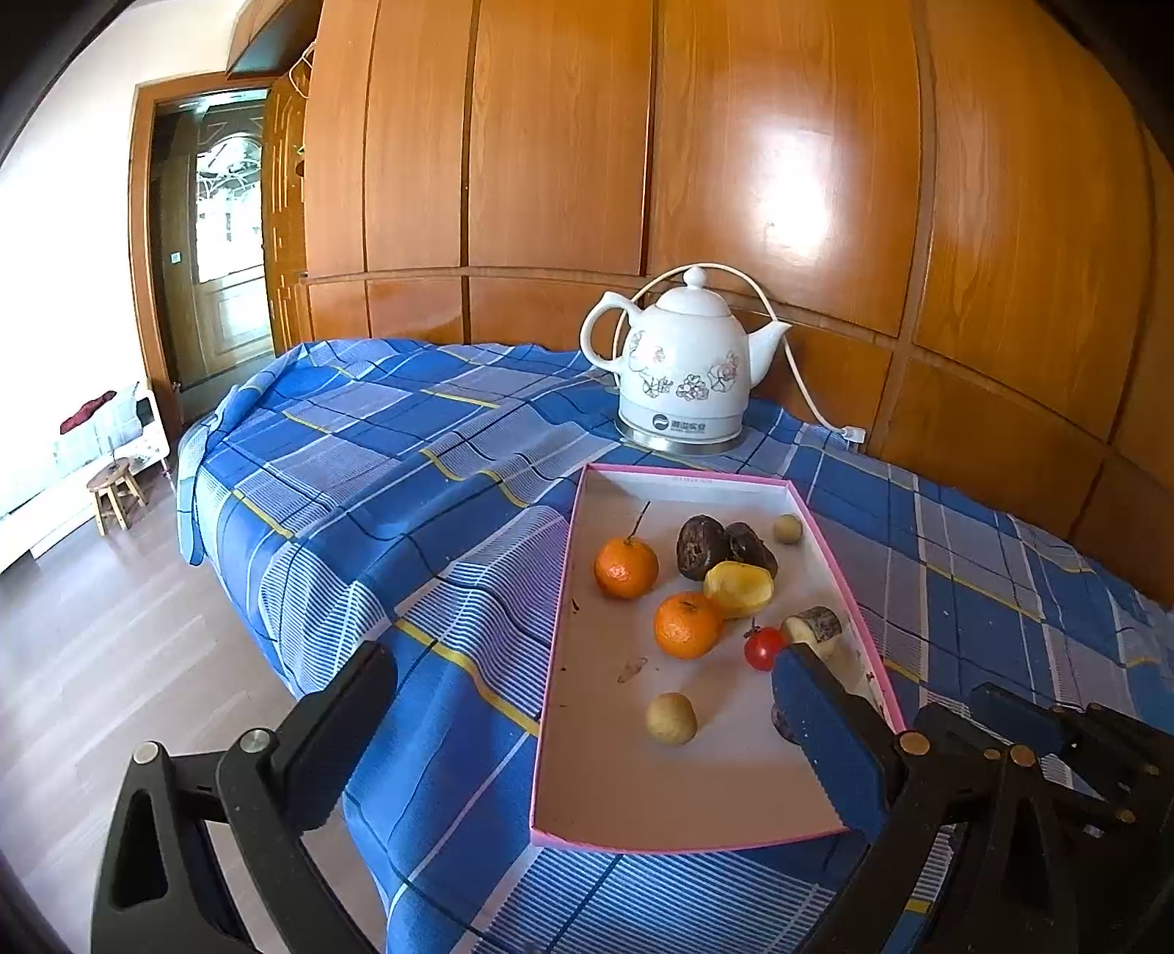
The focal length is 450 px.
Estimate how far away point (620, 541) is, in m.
0.29
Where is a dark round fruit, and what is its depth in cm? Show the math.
Pixel: (703, 544)
Endpoints: (677, 564), (722, 528)
Apparent size = sqrt((722 - 677)^2 + (564 - 528)^2) = 58 px
True size: about 3.9 cm
Distance from the camera = focal length * true size / apparent size = 450 * 3.9 / 58 = 30.3 cm
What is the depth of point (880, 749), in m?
0.06
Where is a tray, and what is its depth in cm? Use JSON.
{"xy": [609, 789], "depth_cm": 18.5}
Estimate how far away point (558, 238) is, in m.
0.65
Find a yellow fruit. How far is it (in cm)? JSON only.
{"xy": [739, 591], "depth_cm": 26.6}
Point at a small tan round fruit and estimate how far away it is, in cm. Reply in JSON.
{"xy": [670, 720], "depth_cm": 19.5}
